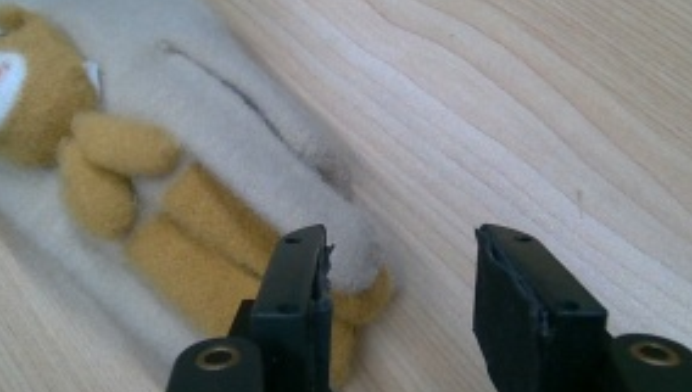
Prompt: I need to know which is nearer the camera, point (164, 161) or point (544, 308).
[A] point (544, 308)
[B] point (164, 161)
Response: A

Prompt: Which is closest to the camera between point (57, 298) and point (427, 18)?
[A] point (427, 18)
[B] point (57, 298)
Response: B

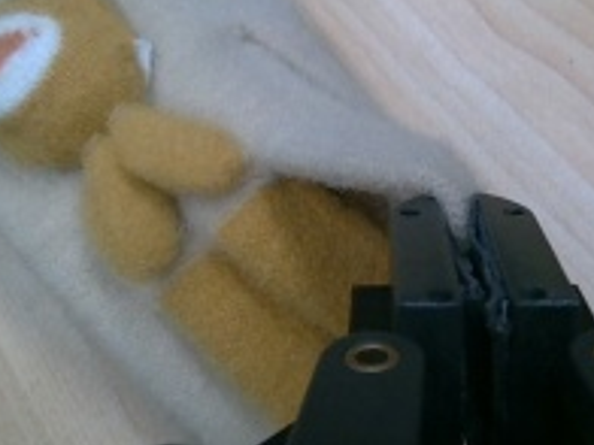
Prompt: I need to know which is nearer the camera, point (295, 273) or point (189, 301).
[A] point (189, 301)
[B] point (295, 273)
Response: B

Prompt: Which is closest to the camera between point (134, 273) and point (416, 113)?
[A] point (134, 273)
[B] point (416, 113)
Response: A

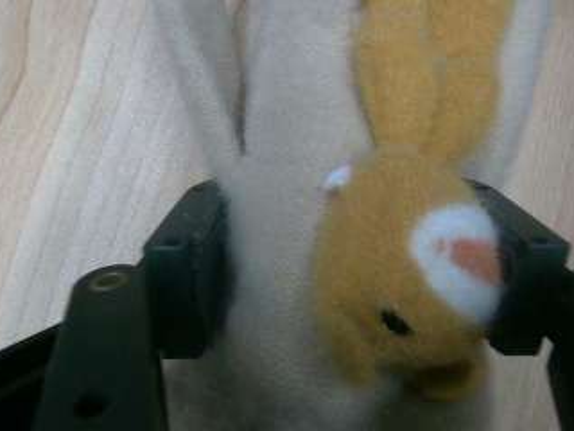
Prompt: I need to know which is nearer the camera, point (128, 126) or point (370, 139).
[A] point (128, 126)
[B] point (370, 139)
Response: B

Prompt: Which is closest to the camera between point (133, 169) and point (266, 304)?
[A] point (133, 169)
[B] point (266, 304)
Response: B

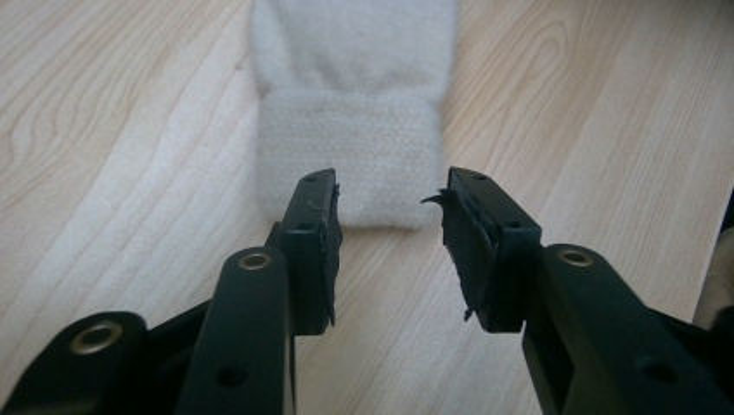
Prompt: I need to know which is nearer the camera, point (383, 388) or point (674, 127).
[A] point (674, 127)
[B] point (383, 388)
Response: B

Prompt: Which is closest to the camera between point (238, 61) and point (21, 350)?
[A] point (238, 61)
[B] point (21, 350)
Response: B

